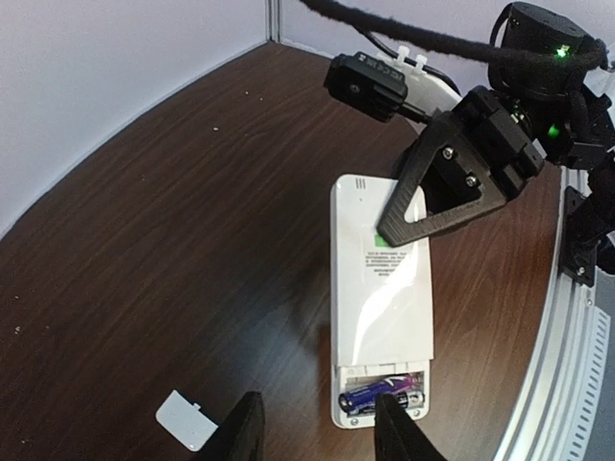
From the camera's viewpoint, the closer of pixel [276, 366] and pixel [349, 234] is pixel [349, 234].
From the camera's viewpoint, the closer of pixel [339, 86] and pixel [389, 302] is pixel [389, 302].
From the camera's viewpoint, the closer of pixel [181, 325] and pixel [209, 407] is pixel [209, 407].
